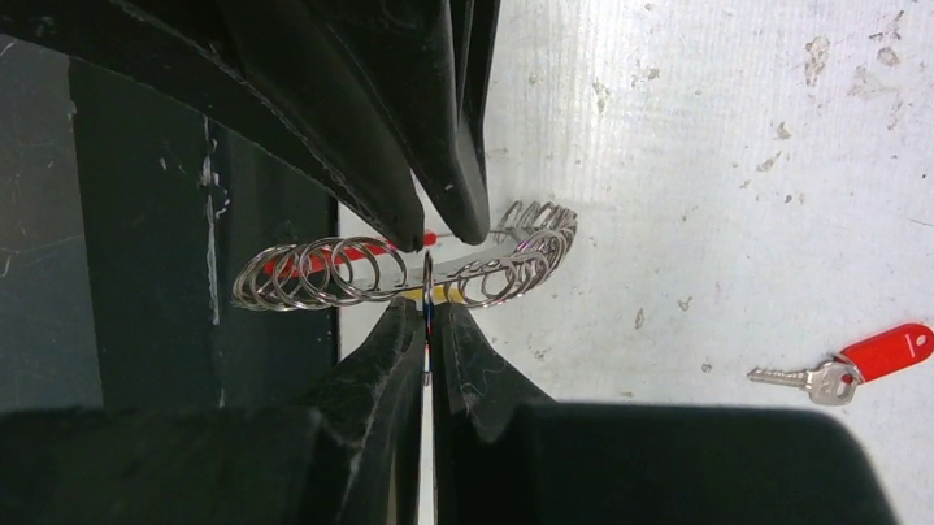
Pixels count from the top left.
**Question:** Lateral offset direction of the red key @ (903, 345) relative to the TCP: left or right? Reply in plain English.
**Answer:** My answer: right.

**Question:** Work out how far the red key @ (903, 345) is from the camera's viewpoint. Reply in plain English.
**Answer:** Close to 0.28 meters.

